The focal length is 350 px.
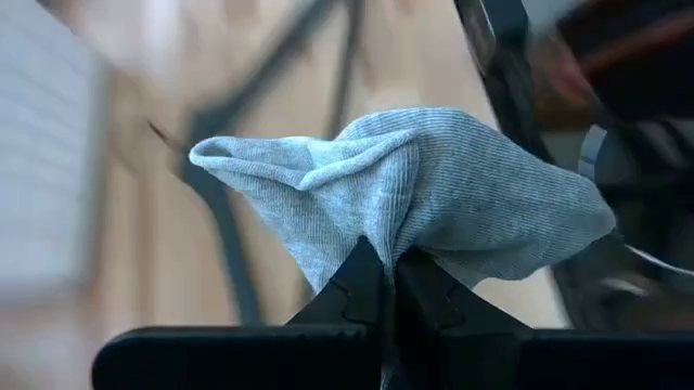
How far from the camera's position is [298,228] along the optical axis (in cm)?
11.1

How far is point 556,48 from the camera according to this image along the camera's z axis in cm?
29.5

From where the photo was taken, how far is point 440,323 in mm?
59

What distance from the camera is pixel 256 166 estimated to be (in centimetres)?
10.9

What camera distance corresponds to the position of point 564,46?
29.3 cm

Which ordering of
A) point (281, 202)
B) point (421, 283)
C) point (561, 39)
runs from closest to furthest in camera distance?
1. point (421, 283)
2. point (281, 202)
3. point (561, 39)

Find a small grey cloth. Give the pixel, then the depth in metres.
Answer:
[435, 190], 0.095 metres

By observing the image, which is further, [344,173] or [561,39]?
[561,39]

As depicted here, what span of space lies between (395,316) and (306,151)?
58mm

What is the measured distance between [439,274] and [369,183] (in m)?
0.033

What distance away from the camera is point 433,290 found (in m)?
0.070

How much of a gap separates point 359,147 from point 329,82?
246 mm

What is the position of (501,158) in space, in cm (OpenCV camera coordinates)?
(4.4, -1.1, 10.1)

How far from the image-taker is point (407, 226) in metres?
0.094

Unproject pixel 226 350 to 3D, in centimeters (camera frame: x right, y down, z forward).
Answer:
(-1.2, 1.5, 3.4)

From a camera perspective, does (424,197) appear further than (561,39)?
No

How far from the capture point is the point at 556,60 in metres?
0.295

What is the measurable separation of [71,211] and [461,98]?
38.1cm
